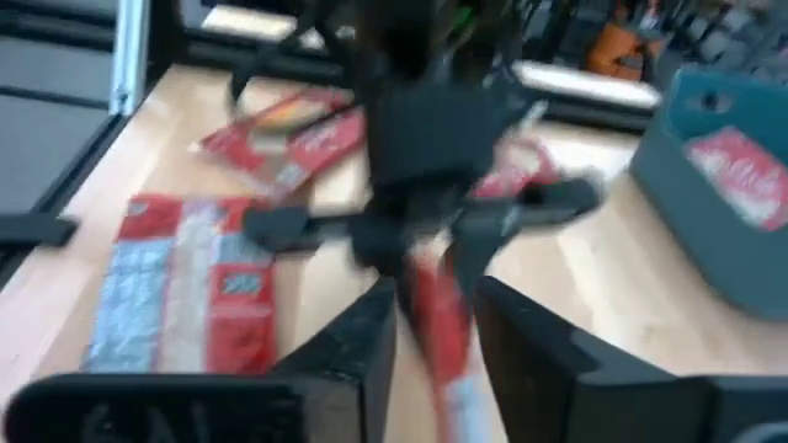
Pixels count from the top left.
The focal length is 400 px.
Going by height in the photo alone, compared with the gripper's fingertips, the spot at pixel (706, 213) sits higher.
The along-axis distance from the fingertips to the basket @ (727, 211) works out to 23.8 cm.
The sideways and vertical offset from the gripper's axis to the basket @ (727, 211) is 28.4 cm right and 5.7 cm down.
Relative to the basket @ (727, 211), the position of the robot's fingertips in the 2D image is lower.
